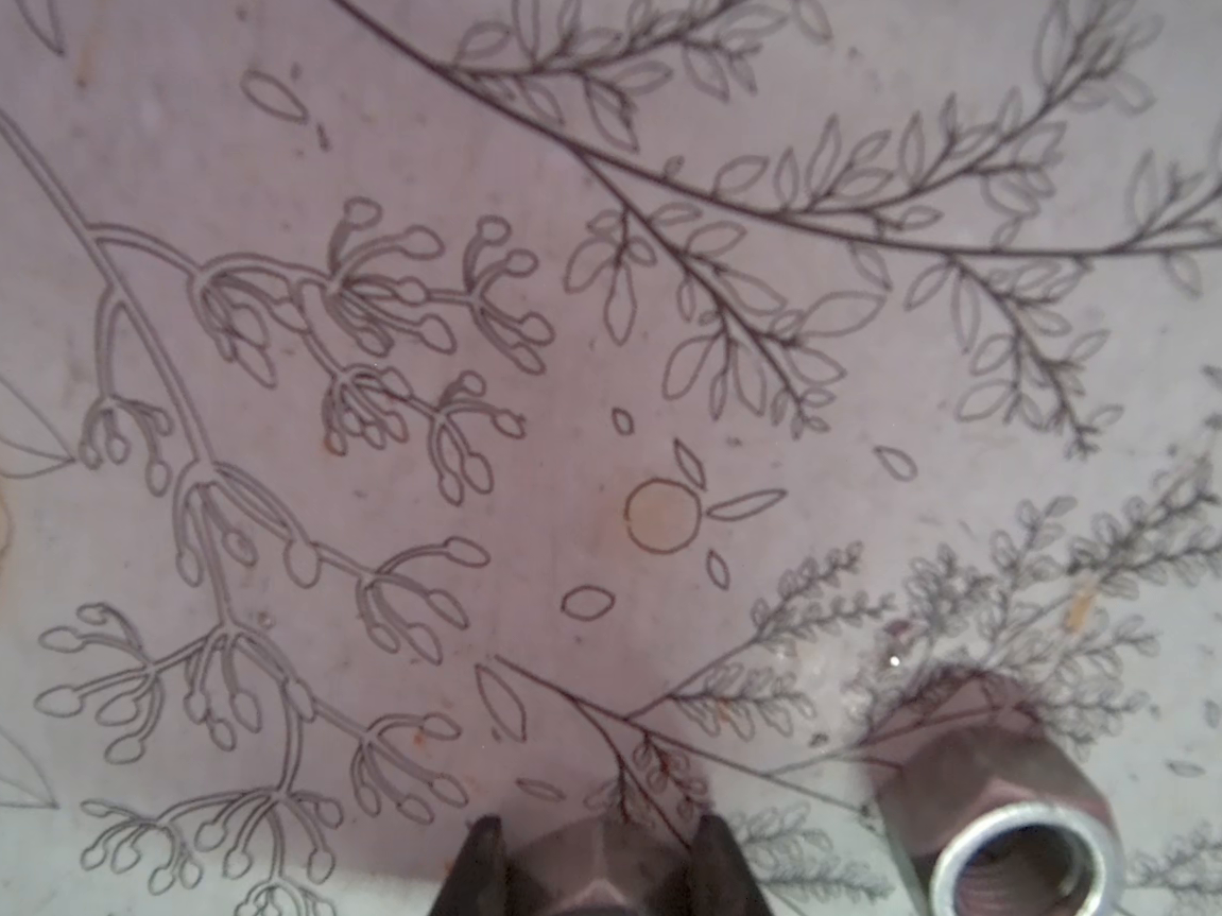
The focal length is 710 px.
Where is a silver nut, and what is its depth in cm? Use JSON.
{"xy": [995, 815], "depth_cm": 8.3}
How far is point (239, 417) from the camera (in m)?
0.082
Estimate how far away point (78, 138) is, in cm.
7.4
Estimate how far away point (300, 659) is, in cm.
9.0
